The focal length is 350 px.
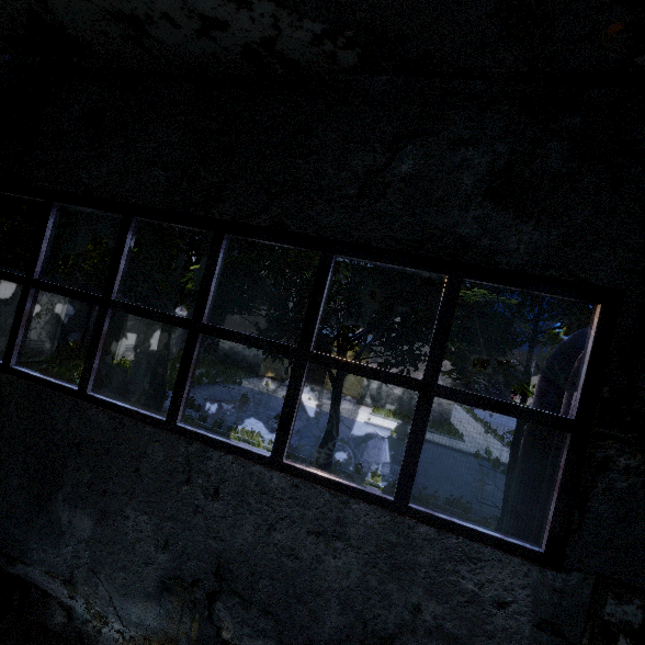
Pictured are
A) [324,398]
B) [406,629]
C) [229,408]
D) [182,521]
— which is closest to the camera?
[406,629]

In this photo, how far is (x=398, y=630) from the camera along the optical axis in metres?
3.19

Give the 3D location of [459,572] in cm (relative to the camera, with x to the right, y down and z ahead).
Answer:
(123, 226, 313)

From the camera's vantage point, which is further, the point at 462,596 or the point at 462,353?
the point at 462,353

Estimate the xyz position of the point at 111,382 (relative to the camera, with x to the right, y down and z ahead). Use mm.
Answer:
(-9017, 2582, 14915)

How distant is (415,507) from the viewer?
130 inches

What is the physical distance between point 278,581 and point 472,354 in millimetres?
7409

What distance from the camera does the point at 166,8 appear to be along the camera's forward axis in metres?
3.60

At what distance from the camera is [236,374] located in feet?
78.5

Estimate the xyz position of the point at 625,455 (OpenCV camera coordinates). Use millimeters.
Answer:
(2550, 1126, 2936)

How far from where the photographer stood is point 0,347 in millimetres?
13967

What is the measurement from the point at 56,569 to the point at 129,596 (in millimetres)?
1040

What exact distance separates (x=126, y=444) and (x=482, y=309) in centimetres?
802

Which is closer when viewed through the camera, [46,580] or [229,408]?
[46,580]

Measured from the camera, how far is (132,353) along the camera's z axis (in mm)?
20791

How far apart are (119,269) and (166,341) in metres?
7.03

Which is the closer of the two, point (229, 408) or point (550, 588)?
point (550, 588)

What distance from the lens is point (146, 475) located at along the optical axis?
393 centimetres

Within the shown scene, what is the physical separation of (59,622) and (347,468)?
8.97 m

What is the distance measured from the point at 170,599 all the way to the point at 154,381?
26.2 feet

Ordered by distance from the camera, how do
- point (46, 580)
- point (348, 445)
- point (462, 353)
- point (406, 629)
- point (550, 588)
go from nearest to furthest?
point (550, 588) < point (406, 629) < point (46, 580) < point (462, 353) < point (348, 445)

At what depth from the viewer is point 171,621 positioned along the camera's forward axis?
369 centimetres

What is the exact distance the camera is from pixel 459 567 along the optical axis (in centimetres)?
313
